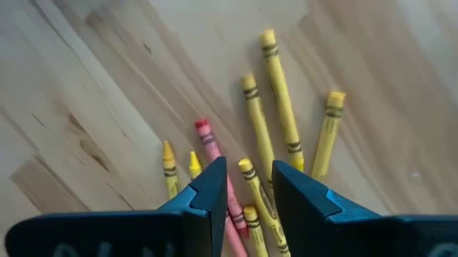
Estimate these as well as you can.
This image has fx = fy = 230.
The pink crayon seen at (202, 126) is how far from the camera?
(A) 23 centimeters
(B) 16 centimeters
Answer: B
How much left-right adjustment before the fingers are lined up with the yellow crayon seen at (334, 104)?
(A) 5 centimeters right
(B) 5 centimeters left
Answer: A
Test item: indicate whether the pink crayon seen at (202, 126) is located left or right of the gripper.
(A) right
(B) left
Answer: B
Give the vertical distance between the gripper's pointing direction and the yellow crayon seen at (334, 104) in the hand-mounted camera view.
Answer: 2 centimeters up
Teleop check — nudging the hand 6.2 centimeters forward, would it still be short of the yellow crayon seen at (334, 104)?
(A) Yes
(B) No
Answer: B
